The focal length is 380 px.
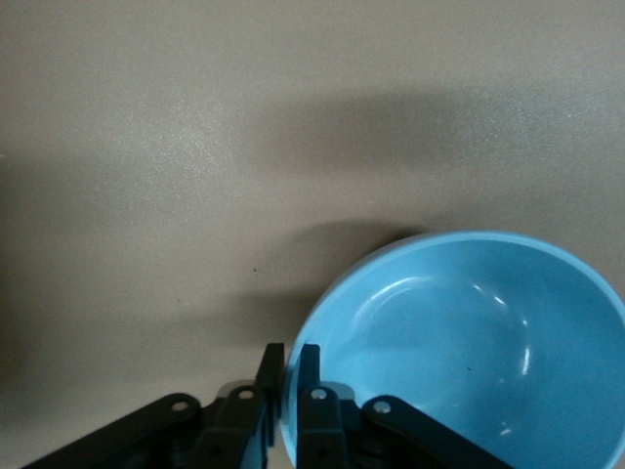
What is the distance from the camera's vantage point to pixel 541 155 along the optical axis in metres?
0.170

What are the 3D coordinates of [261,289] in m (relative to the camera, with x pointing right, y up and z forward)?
(-0.026, -0.024, 0.182)

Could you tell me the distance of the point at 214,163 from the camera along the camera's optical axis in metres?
0.168

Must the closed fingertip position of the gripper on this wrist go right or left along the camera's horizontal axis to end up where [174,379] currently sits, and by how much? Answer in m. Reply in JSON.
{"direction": "left", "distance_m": 0.062}

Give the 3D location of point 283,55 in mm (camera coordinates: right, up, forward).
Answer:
(-13, 77, 159)

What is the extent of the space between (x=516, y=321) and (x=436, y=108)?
103 mm

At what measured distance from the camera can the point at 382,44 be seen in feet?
0.520

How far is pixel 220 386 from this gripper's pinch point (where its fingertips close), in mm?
51

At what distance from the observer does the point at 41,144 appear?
0.165 metres

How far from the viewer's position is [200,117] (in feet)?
0.537

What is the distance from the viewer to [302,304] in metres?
0.184

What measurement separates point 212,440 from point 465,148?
0.150 metres

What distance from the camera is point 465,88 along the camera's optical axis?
6.42 inches

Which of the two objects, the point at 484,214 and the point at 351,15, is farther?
the point at 484,214

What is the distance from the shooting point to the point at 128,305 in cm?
18.3

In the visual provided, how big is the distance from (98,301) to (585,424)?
0.721 ft

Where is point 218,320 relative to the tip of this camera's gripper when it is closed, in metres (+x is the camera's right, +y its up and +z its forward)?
(-0.037, 0.022, 0.021)

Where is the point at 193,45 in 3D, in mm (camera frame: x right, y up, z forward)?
(-51, 81, 157)

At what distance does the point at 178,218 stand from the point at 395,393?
0.132 metres

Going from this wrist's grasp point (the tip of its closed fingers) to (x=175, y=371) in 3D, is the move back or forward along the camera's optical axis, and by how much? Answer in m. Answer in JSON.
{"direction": "forward", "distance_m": 0.027}

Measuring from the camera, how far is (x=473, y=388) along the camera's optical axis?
0.180 metres

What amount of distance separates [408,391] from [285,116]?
0.141 m

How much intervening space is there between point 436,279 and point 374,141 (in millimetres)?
69
